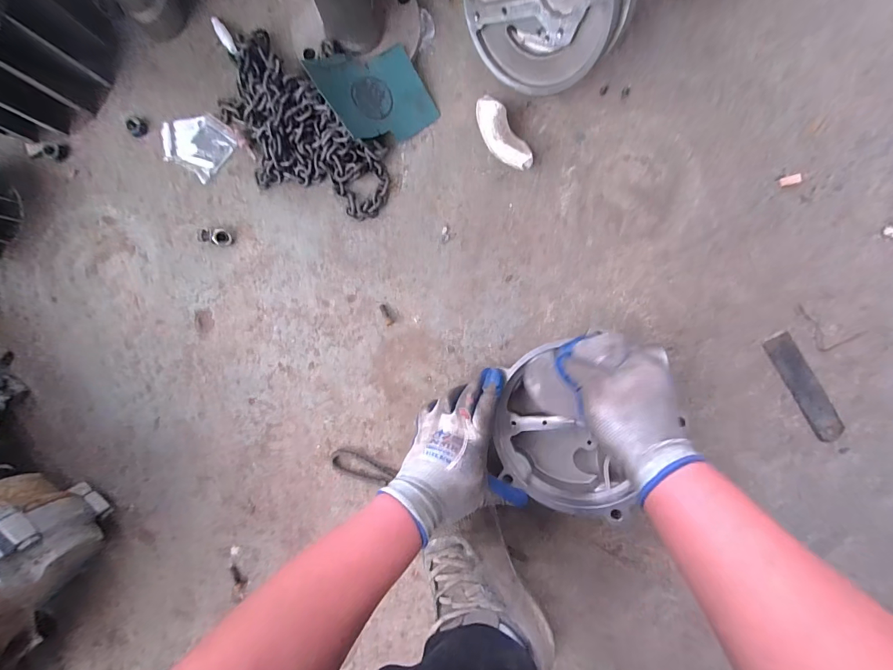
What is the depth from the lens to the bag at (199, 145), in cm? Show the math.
Edge pixels: (162, 123), (222, 166)
Physical span across the line of sight ≈ 10.7 cm
Span in pixels = √((222 - 162)² + (166 - 123)²) = 74 px
Focal length ≈ 380 px
Distance from the camera = focal length · physical span / span in pixels = 380 · 10.7 / 74 = 54.9 cm
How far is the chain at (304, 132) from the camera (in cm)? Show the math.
Edge pixels: (217, 34), (387, 199)
Physical span across the line of sight ≈ 32.2 cm
Span in pixels = √((387 - 217)² + (199 - 34)²) = 237 px
Distance from the camera = focal length · physical span / span in pixels = 380 · 32.2 / 237 = 51.6 cm
